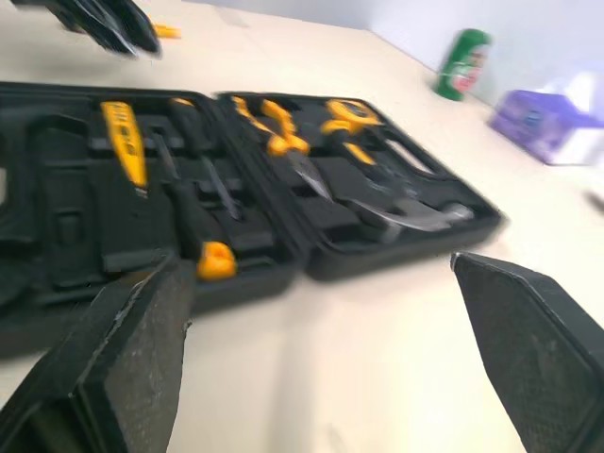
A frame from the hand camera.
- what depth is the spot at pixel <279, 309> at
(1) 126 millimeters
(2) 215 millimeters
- (2)
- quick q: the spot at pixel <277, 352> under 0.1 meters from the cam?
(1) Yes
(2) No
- (2)
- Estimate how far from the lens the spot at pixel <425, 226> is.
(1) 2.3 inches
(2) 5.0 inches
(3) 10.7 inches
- (3)
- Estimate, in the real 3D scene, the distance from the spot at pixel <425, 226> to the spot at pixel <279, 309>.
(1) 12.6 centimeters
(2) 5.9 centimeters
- (1)
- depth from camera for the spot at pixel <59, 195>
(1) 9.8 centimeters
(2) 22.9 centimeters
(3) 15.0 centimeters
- (2)
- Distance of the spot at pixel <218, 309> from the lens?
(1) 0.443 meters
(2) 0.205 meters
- (2)
